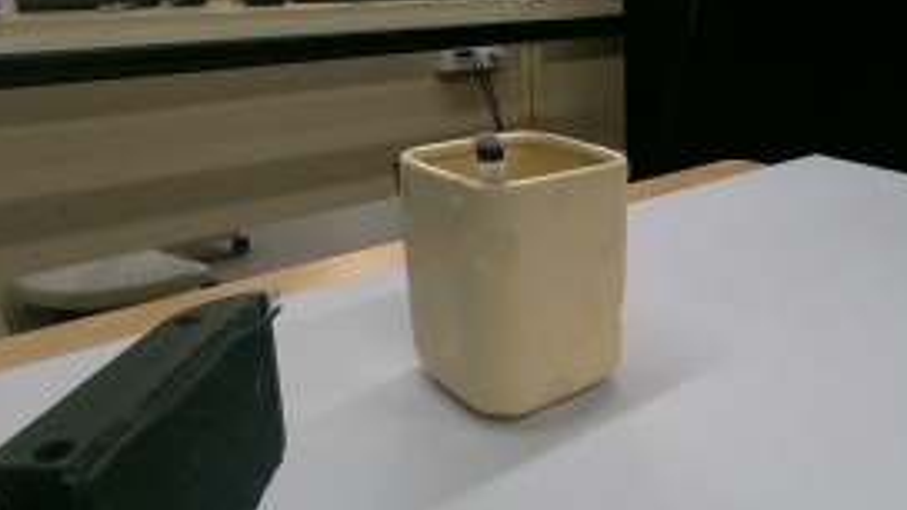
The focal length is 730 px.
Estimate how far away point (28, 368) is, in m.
0.371
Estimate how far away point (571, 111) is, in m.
1.877
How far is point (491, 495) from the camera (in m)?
0.277
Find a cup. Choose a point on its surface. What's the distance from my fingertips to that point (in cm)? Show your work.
Where the fingertips would meet: pixel (596, 324), depth ≈ 11.4 cm
Cup: pixel (515, 238), depth ≈ 28.2 cm
Ahead = object depth - fingertip depth = 28.2 - 11.4 = 16.8 cm
Right of the fingertips ≈ -1.7 cm
Down from the fingertips ≈ -2.2 cm
Distance = sqrt(ahead^2 + right^2 + down^2) = sqrt(16.8^2 + (-1.7)^2 + (-2.2)^2) = 17.0 cm
